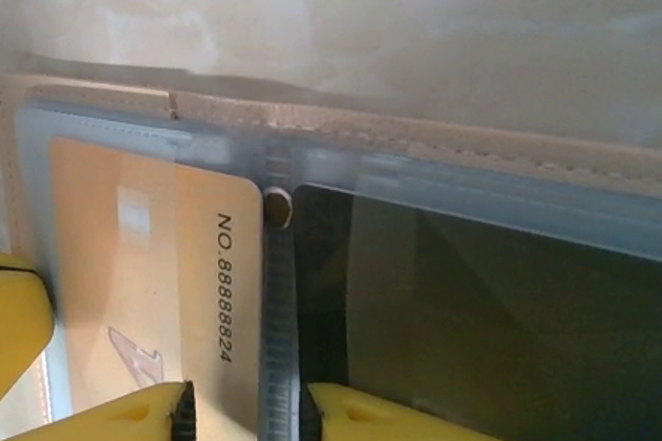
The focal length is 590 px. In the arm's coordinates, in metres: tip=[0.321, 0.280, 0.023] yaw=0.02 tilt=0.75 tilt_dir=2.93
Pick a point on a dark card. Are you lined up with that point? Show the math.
Dark card: at (484, 319)
Spot straight below the gripper: (250, 410)
Gap right in the image ~ 0.033 m
Gap up in the image ~ 0.026 m
Image right, in the arm's axes = (cos(yaw), sin(yaw)) = (cos(0.02), sin(0.02)) = (1.000, 0.020)
Image up, in the arm's axes = (-sin(yaw), cos(yaw)) = (-0.020, 1.000)
Move = gap right * image right + gap up * image up = 0.033 * (1.000, 0.020) + 0.026 * (-0.020, 1.000) = (0.032, 0.027) m
Goal = tip + move = (0.321, 0.280) + (0.032, 0.027) = (0.353, 0.307) m
Distance to move = sqrt(0.032**2 + 0.027**2) = 0.042 m
Lined up (within 0.02 m)? 0.042 >= 0.02, so no
